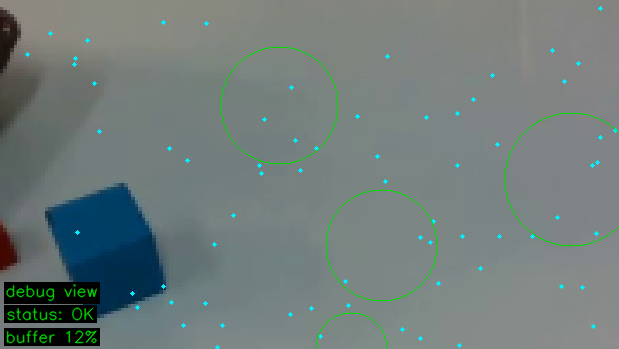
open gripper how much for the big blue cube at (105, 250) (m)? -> 0.05 m
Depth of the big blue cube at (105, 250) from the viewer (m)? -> 0.46 m
